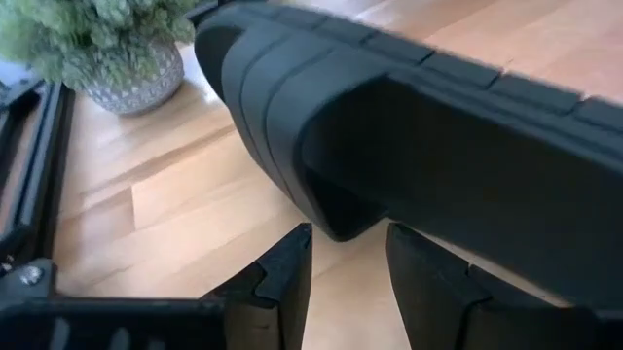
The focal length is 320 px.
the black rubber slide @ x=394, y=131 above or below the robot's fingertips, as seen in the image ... above
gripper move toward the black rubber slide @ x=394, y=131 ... 2.1 centimeters right; 3.0 centimeters up; 2.7 centimeters forward
